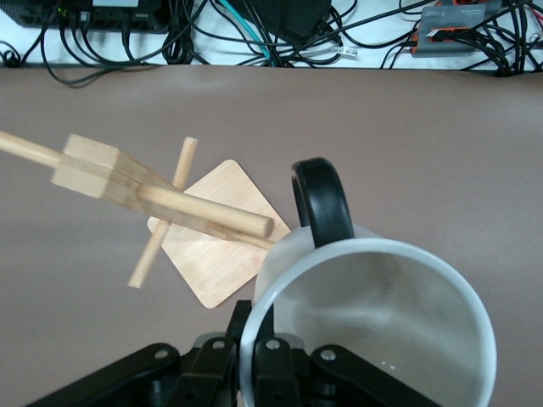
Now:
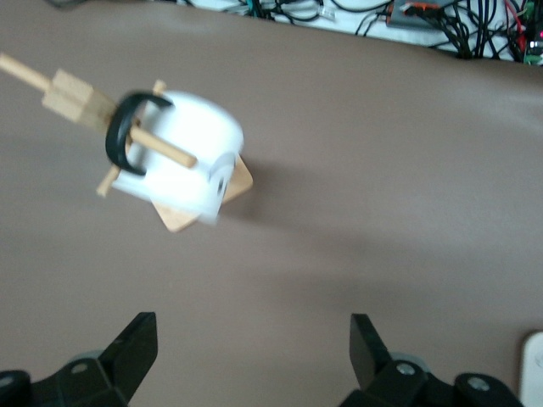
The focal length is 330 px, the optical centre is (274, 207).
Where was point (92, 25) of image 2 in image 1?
[107, 97]
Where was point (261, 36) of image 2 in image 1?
[282, 83]
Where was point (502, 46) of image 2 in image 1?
[542, 57]
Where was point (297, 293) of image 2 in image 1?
hidden
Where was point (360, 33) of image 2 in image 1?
[385, 67]
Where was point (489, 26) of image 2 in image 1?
[525, 40]
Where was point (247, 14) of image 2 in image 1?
[264, 65]
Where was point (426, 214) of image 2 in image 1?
[501, 251]
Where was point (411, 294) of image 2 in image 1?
[506, 353]
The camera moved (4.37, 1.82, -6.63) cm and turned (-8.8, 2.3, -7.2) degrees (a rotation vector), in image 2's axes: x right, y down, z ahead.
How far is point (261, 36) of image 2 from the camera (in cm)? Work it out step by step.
In image 1: (282, 83)
Lens distortion: small
Corrected for the turn = (282, 83) rotated by (8.8, -2.3, 7.2) degrees = (289, 23)
Shift in x = 289 - 261 = 28 px
Pixels from centre = 289 - 274 = 15 px
Depth = (focal length × move right - pixels from centre × move ahead) / shift = (330 × 4.37 - 15 × (-6.63)) / 28 = (1442.1 - (-99.45)) / 28 = 1541.55 / 28 = 55.1 cm
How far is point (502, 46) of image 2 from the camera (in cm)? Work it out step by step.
In image 1: (542, 57)
Lens distortion: small
Corrected for the turn = (542, 57) rotated by (8.8, -2.3, 7.2) degrees = (560, 34)
Shift in x = 560 - 502 = 58 px
Pixels from centre = 560 - 274 = 286 px
Depth = (focal length × move right - pixels from centre × move ahead) / shift = (330 × 4.37 - 286 × (-6.63)) / 58 = (1442.1 - (-1896.18)) / 58 = 3338.28 / 58 = 57.6 cm
